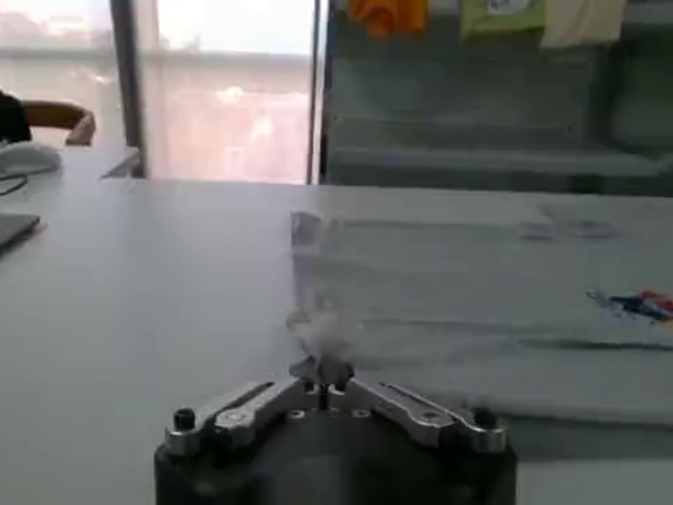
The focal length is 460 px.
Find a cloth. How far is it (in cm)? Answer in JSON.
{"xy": [570, 29], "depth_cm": 104.6}
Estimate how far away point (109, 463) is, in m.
0.22
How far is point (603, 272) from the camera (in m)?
0.43
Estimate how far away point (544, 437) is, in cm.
24.5
